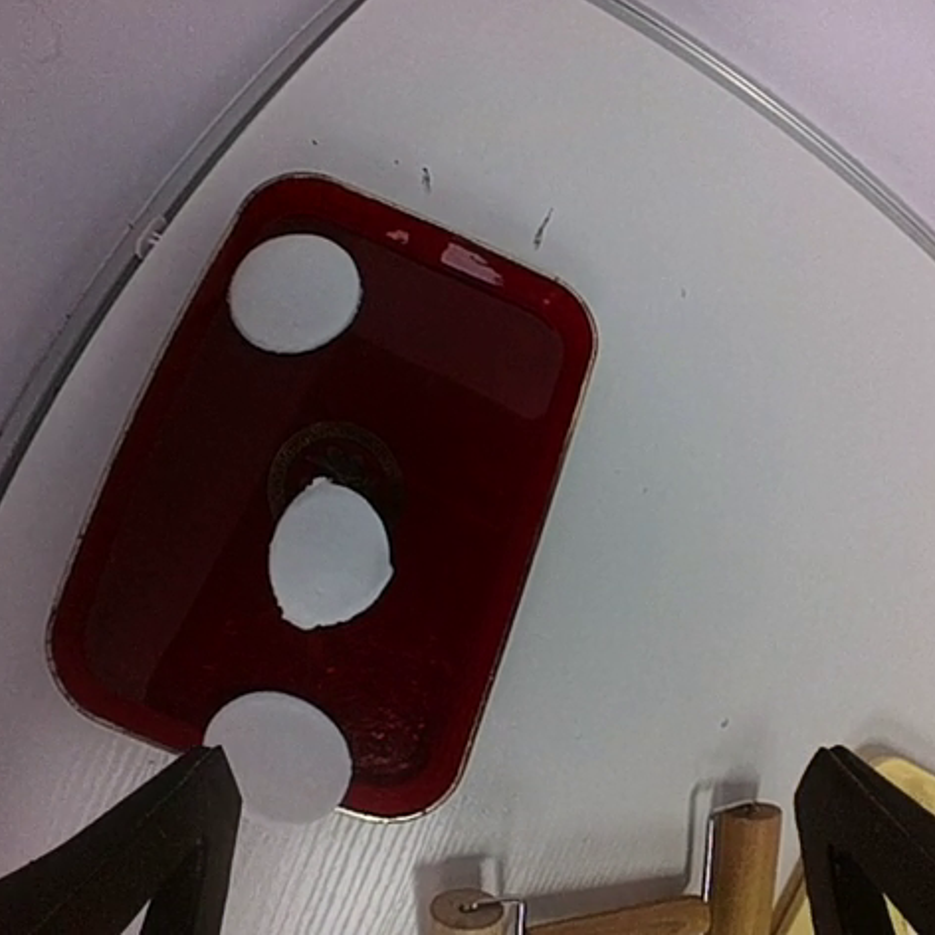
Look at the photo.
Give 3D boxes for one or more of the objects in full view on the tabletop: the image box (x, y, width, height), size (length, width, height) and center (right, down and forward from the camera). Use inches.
- dark red tray: [50, 176, 544, 642], [9.5, 6.8, 0.6], [-2.1, 0.2, 10.6] in

